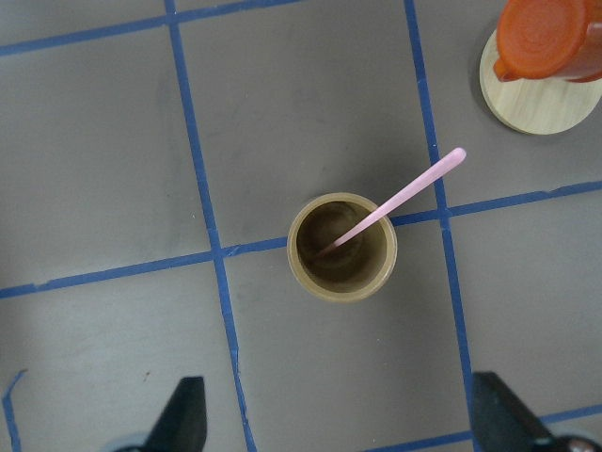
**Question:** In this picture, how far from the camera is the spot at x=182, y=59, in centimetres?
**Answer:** 43.8 centimetres

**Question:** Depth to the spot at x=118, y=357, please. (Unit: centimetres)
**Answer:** 45.6 centimetres

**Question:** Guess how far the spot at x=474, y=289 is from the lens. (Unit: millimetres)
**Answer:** 460 millimetres

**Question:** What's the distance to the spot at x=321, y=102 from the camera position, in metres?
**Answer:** 0.444 metres

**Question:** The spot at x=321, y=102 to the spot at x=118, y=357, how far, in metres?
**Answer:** 0.337 metres

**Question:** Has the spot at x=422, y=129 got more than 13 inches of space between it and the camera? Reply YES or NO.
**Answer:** YES

